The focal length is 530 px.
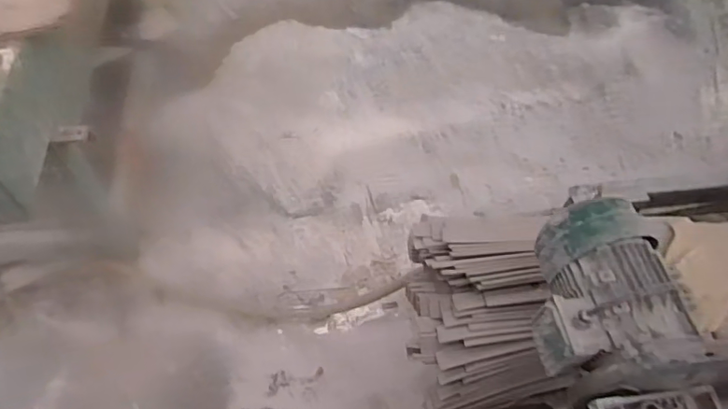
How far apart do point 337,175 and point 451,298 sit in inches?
37.39

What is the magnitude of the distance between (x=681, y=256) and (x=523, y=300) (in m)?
0.255

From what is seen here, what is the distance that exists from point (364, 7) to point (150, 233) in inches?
54.78

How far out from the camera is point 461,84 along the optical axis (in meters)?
2.085

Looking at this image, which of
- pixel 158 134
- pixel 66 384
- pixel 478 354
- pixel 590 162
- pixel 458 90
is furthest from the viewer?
pixel 458 90

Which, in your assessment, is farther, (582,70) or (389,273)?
(582,70)

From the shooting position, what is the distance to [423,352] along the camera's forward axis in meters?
0.881

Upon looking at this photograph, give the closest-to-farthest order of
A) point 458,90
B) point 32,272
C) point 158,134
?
point 32,272, point 158,134, point 458,90

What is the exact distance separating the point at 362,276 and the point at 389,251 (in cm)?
11.7

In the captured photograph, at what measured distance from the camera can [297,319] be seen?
1.465 m

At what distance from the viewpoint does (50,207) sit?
4.791 feet

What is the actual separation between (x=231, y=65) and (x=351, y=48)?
472 mm

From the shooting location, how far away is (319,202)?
1687mm

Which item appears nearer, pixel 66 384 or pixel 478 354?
pixel 478 354

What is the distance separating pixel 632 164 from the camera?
1.882 m

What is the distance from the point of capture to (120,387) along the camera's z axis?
51.86 inches

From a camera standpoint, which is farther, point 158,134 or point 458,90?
point 458,90

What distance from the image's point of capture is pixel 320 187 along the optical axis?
1749 millimetres

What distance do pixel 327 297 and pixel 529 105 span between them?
3.489 ft

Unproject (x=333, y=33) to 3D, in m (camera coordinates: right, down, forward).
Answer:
(-0.126, -0.668, 2.175)

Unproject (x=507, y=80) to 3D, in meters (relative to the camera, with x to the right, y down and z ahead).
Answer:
(0.552, -0.469, 2.139)

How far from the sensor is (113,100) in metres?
1.538

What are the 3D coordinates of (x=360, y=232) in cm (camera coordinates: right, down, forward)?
(-1.4, 8.9, 164.1)
